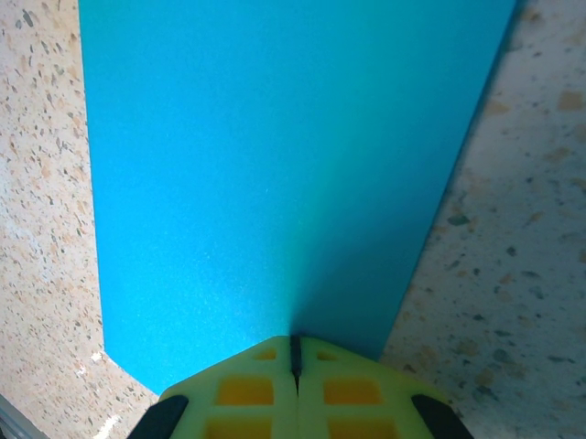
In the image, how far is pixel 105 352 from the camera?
0.154m

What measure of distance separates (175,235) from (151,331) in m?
0.047

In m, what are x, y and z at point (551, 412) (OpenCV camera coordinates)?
(0.048, 0.035, 0.066)

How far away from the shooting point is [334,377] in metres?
0.070

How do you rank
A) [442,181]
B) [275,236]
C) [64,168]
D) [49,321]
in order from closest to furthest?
[442,181] < [275,236] < [64,168] < [49,321]

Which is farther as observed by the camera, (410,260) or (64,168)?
(64,168)

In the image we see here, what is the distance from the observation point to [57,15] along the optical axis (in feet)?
0.319

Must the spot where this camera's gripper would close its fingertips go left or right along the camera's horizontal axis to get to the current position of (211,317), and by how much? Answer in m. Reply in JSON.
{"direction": "left", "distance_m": 0.026}

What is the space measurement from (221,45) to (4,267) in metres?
0.182

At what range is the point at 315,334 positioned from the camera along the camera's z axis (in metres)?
0.088

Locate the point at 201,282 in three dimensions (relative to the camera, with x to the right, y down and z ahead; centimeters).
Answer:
(-2.7, 1.7, 10.3)

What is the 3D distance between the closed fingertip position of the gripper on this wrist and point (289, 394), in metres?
0.030

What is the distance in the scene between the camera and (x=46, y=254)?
0.498 feet

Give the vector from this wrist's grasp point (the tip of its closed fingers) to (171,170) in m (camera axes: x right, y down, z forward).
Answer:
(-0.034, -0.048, 0.001)

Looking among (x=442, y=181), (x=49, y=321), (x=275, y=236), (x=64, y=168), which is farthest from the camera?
(x=49, y=321)

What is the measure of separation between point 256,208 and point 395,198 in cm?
3.2

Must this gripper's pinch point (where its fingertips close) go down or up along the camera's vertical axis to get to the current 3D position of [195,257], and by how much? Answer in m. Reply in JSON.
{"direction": "up", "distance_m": 0.025}

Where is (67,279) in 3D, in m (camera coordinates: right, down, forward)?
(-0.095, 0.024, 0.149)

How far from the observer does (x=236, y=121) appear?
7.8 centimetres

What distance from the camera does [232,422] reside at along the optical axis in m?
0.058

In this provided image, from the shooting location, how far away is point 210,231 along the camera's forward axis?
9.4 cm

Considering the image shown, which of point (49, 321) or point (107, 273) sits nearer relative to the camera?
point (107, 273)

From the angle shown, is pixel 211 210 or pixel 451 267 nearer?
pixel 451 267

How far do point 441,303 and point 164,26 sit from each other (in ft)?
0.275

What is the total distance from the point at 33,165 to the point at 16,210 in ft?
0.111

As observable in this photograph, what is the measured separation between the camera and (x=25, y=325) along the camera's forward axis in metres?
0.195

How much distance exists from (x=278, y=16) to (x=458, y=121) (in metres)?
0.037
